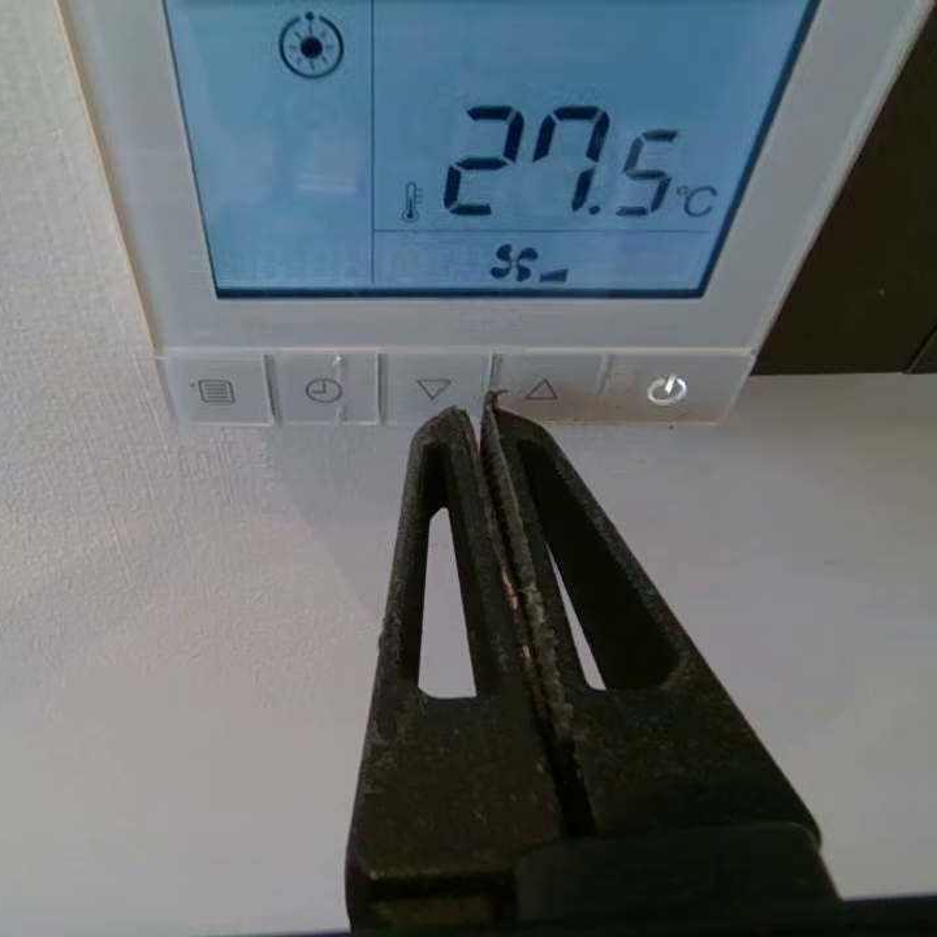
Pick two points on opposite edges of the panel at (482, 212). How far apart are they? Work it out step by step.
True span ≈ 8.2 cm
Endpoints: (117, 212), (828, 212)
Span in pixels = 828 − 117 = 711 px
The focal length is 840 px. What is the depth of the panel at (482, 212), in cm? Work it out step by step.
Distance from the camera = focal length × true span / span in pixels = 840 × 8.2 / 711 = 9.7 cm
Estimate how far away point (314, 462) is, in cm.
16.7
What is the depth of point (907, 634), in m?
0.236
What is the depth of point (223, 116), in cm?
8.9
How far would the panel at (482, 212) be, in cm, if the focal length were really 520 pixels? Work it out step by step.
Distance from the camera = focal length × true span / span in pixels = 520 × 8.2 / 711 = 6.0 cm
